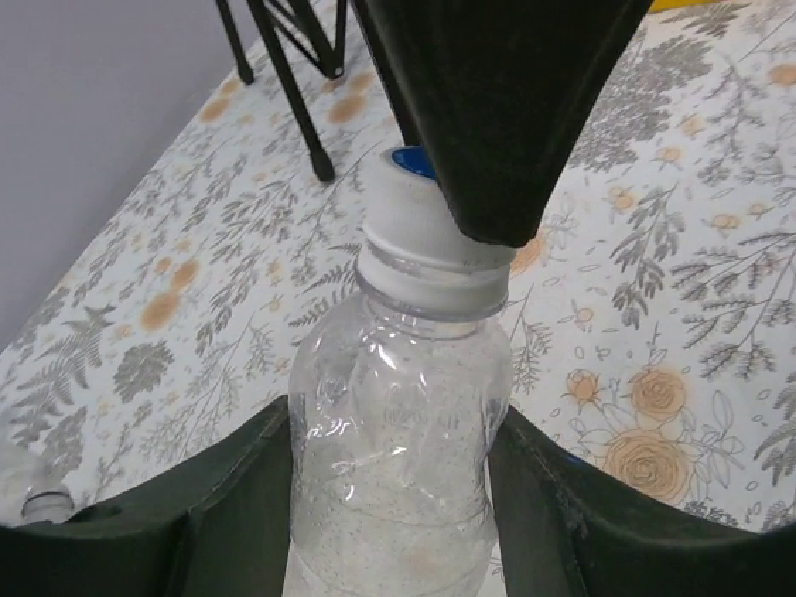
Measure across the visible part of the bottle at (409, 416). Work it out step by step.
Physical size ≈ 4.8 cm
Endpoints: (290, 410), (500, 421)
Apparent size = √((500 - 290)² + (421 - 410)²) = 210 px
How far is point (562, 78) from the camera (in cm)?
8.0
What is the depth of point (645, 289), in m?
0.326
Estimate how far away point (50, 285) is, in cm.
59.6
